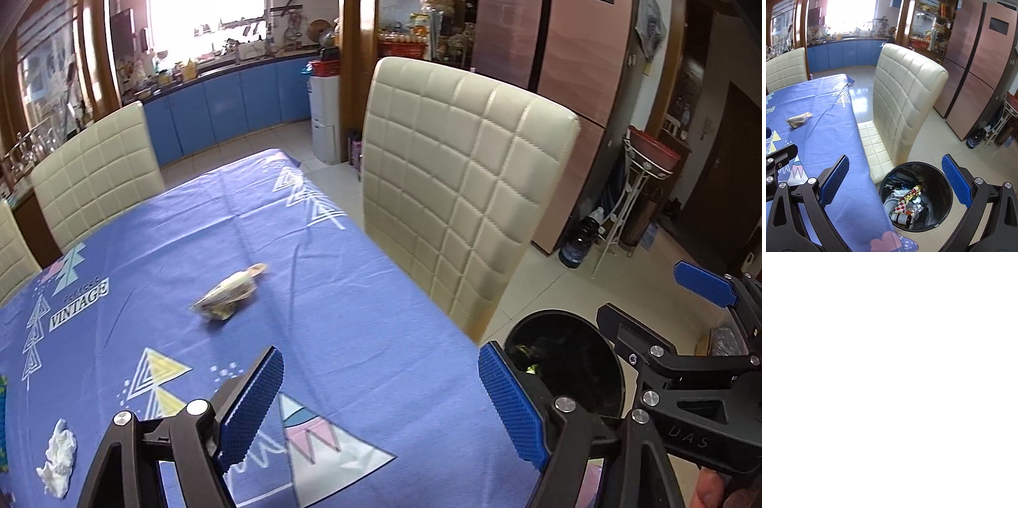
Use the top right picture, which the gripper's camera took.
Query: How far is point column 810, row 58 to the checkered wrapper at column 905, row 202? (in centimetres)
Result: 332.4 centimetres
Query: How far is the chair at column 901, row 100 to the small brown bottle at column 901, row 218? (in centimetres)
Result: 41.3 centimetres
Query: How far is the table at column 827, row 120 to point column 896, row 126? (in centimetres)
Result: 24.7 centimetres
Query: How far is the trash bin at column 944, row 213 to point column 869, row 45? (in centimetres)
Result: 327.5 centimetres
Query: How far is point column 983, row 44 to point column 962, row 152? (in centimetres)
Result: 126.3 centimetres
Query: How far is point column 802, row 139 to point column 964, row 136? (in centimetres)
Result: 155.2 centimetres
